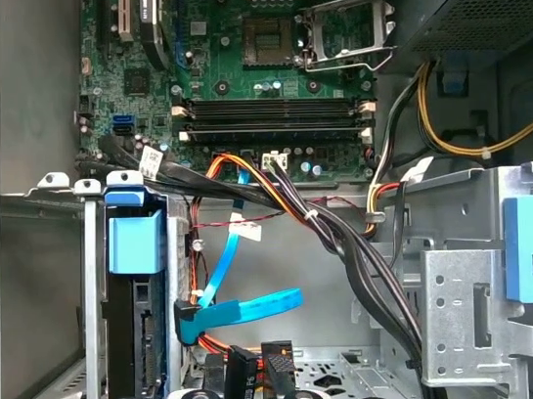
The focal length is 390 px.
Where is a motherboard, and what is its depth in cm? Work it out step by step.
Pixel: (196, 73)
Endpoints: (81, 76), (373, 84)
Apparent size = √((373 - 81)² + (84 - 76)²) = 292 px
True size ≈ 24.1 cm
Depth = focal length × true size / apparent size = 390 × 24.1 / 292 = 32.2 cm
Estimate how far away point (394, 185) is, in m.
0.287
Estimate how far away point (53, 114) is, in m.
0.277
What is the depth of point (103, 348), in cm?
18.6
